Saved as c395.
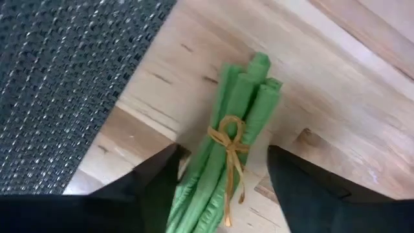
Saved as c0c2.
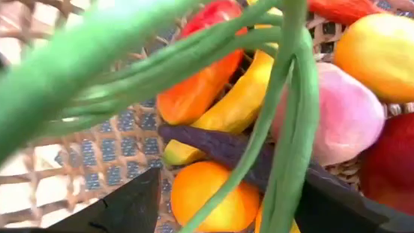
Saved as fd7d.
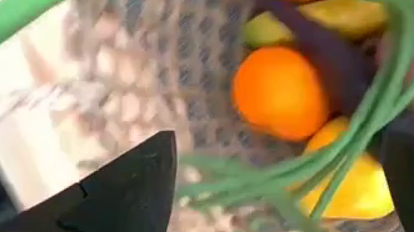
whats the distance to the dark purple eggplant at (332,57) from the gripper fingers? Looks like 182 millimeters.
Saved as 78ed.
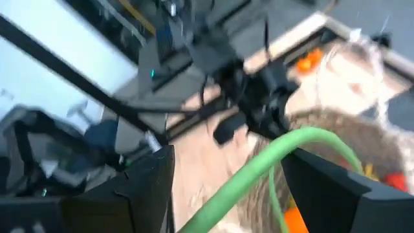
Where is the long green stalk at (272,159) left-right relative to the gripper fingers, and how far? 14 millimeters right, approximately.
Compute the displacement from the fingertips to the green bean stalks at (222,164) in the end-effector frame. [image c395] It needs 3 millimeters left, 0 millimeters down and 9 millimeters back.
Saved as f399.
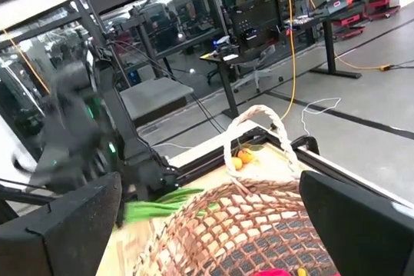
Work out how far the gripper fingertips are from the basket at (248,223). My estimate: 350 millimeters.
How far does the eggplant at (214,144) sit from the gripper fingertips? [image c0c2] The fingertips are 80 millimeters from the eggplant at (214,144).
